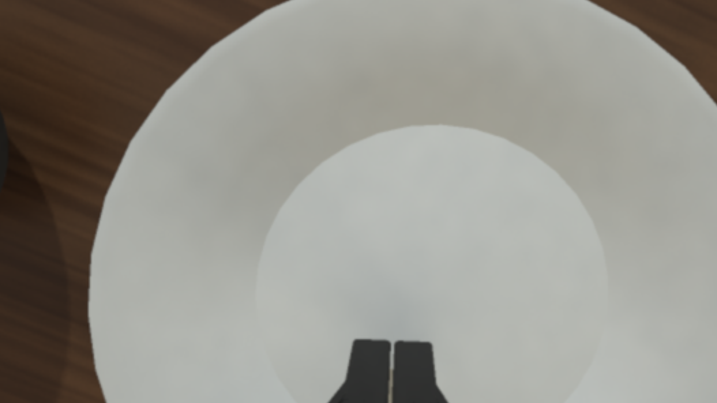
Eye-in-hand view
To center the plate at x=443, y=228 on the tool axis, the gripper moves 0.01 metres to the right and 0.03 metres up.
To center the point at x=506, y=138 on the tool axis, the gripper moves 0.03 metres to the right and 0.05 metres up.
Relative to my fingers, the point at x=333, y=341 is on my left.
